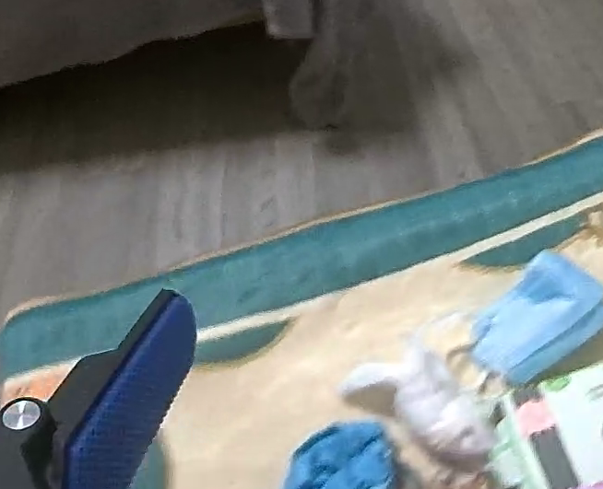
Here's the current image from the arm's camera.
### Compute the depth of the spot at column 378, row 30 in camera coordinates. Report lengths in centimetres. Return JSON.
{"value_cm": 89.7}

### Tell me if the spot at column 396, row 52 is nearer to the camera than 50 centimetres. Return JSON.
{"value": false}

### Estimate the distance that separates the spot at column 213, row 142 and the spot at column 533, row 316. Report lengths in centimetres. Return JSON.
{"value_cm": 58.8}

